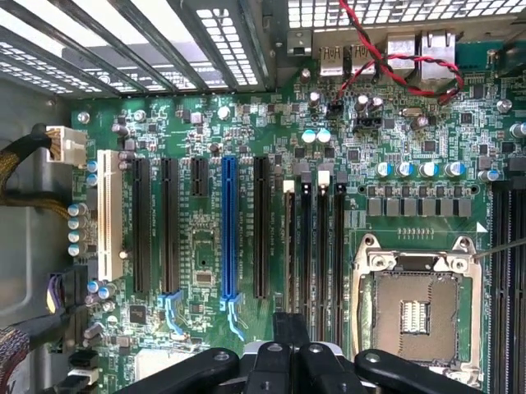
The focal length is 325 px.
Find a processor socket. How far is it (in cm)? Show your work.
Location: (415, 316)
Edges: (350, 307), (480, 311)
Apparent size = √((480 - 350)² + (311 - 307)²) = 130 px
True size ≈ 7.8 cm
Depth = focal length · true size / apparent size = 325 · 7.8 / 130 = 19.5 cm
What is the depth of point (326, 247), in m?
0.204
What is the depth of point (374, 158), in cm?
20.2
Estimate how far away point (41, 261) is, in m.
0.210
